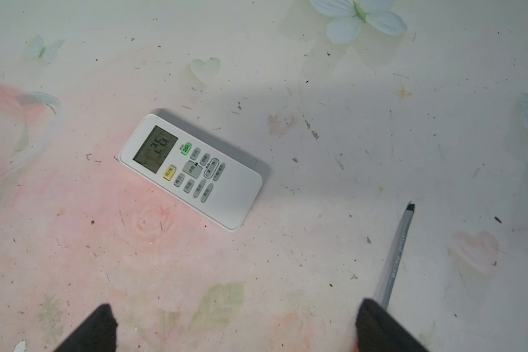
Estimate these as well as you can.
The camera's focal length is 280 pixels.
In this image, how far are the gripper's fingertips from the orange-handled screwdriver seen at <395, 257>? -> 20.5 centimeters
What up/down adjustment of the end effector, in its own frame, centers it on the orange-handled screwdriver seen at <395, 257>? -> down by 9.4 centimeters
